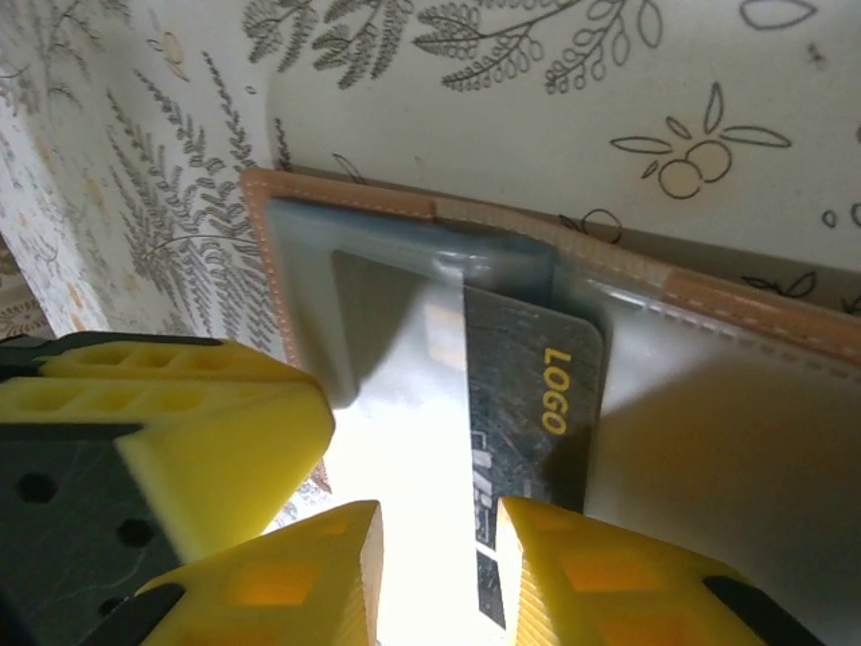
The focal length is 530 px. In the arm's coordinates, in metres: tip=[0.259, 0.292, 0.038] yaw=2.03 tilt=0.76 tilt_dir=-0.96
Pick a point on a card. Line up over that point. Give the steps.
Card: at (532, 390)
Spot straight below the gripper: (503, 465)
Offset right in the image ≈ 0.005 m
Offset up in the image ≈ 0.022 m
Image right, in the arm's axes = (cos(yaw), sin(yaw)) = (cos(2.03), sin(2.03)) = (-0.443, 0.896)
Image up, in the arm's axes = (-sin(yaw), cos(yaw)) = (-0.896, -0.443)
Move = offset right * image right + offset up * image up = 0.005 * (-0.443, 0.896) + 0.022 * (-0.896, -0.443) = (-0.022, -0.005) m
New position = tip + move = (0.259, 0.292) + (-0.022, -0.005) = (0.237, 0.287) m
Distance to move = sqrt((-0.022)^2 + (-0.005)^2) = 0.023 m
Lined up to begin with (within 0.02 m)? 0.023 >= 0.02, so no
